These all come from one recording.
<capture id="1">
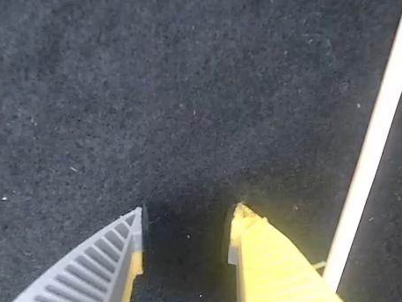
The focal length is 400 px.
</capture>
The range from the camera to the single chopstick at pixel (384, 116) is 0.121 m.
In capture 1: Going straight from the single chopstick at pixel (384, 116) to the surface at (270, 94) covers 0.035 m.
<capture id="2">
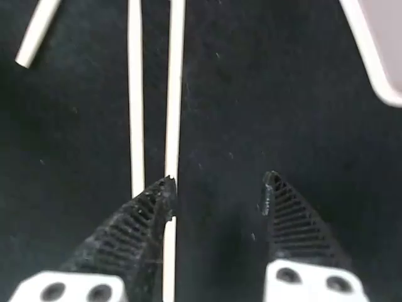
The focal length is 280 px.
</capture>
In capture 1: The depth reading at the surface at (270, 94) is 0.119 m.
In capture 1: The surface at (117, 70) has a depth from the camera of 0.115 m.
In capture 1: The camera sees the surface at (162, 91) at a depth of 0.117 m.
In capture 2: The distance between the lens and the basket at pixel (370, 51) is 0.149 m.
